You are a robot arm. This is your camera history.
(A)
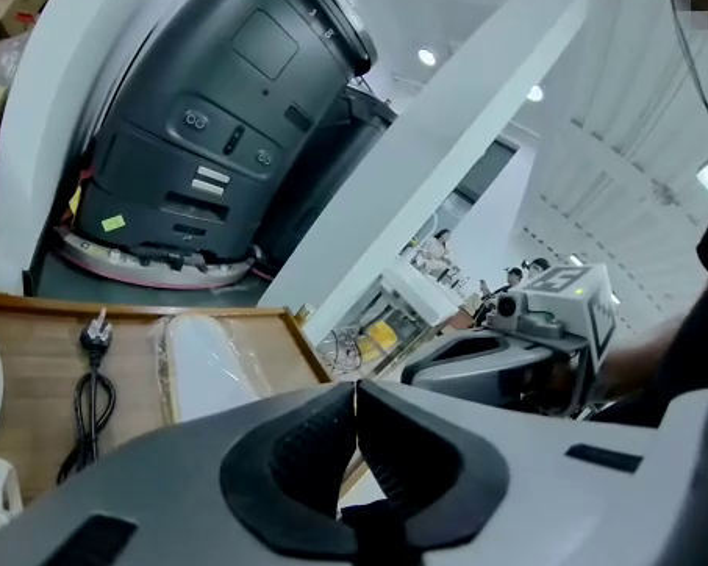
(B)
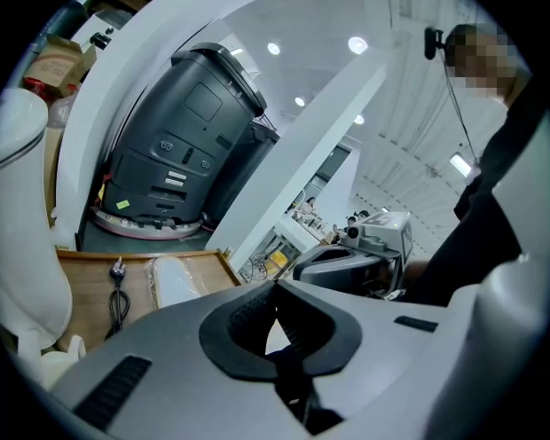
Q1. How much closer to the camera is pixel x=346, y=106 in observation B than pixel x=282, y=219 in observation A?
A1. 0.48 meters.

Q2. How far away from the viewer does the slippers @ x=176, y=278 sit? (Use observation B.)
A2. 0.24 meters.

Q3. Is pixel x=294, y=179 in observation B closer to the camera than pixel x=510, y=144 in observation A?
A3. Yes.

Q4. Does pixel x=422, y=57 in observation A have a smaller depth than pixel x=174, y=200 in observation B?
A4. No.

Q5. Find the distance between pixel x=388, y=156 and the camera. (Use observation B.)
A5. 2.02 meters.

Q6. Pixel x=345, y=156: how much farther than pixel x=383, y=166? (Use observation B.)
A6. 2.90 meters.

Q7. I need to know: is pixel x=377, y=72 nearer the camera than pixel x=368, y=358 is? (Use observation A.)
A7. No.

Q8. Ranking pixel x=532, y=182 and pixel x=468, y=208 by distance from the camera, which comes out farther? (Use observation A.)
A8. Pixel x=468, y=208.

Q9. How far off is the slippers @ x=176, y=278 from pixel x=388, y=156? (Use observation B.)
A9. 3.36 meters.

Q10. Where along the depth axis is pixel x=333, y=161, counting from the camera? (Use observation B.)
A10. 5.56 meters.

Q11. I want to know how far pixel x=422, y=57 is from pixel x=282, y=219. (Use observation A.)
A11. 5.58 meters.

